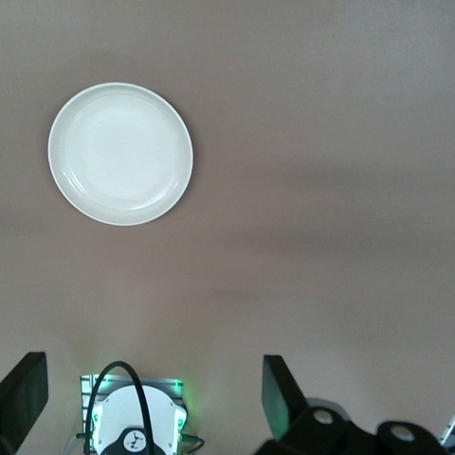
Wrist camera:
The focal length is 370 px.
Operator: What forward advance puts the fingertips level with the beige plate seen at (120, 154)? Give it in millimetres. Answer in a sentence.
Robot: For the fingertips to be even with the beige plate seen at (120, 154), the arm must advance 377 millimetres.
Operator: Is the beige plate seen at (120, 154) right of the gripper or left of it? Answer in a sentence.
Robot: In this image, the beige plate seen at (120, 154) sits on the gripper's left.
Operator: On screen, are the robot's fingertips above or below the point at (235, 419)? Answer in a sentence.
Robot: In the frame, the robot's fingertips are above the point at (235, 419).
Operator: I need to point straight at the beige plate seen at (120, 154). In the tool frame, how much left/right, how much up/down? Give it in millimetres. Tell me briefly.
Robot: Move 74 millimetres to the left and 124 millimetres up.
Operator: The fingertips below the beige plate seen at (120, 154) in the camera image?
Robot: Yes.
